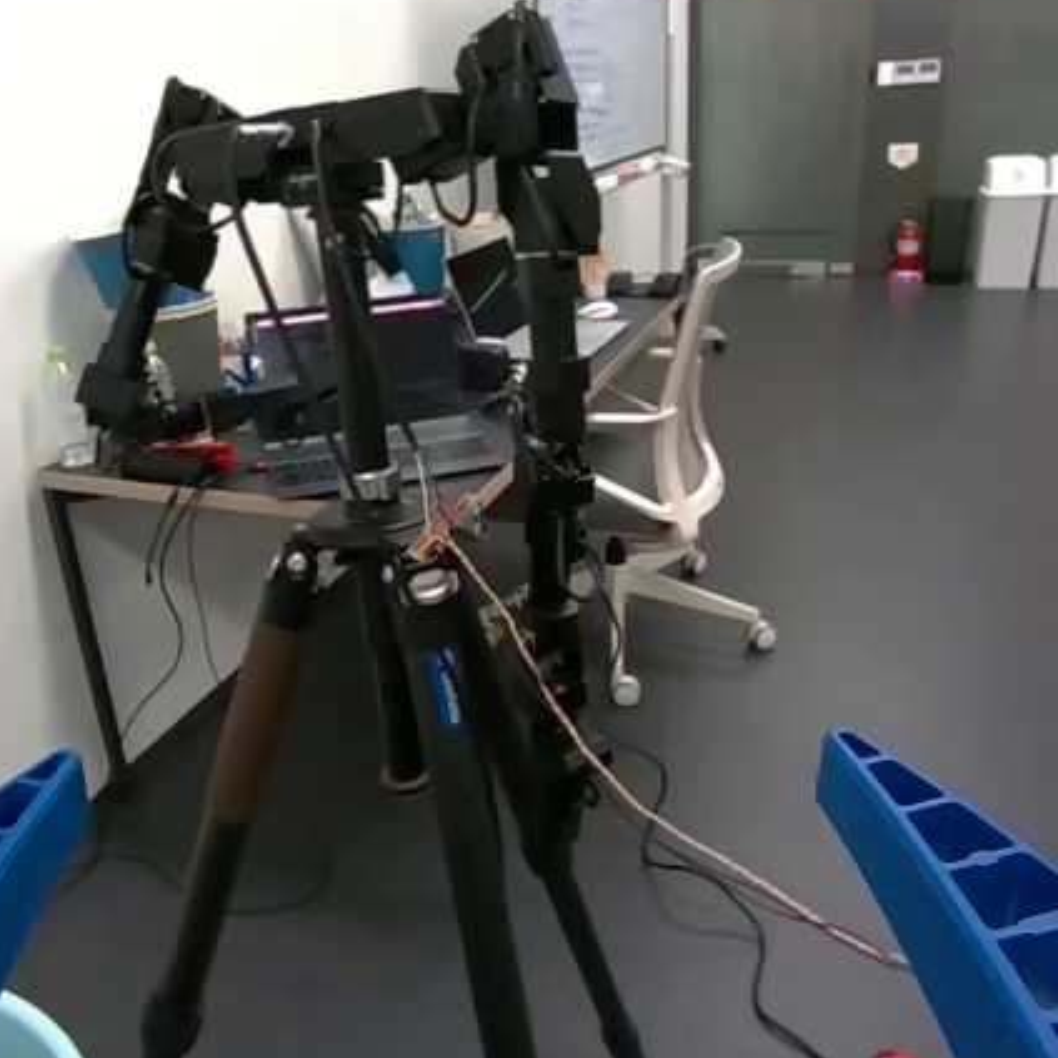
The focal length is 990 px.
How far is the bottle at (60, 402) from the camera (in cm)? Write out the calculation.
Real size ≈ 18.5 cm
Endpoints: (48, 364), (82, 466)
Size in pixels = √((82 − 48)² + (466 − 364)²) = 108 px
Depth = focal length × real size / size in pixels = 990 × 18.5 / 108 = 169.6 cm
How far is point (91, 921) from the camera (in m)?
1.620
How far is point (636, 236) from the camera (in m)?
4.444
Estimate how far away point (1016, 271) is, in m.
5.499
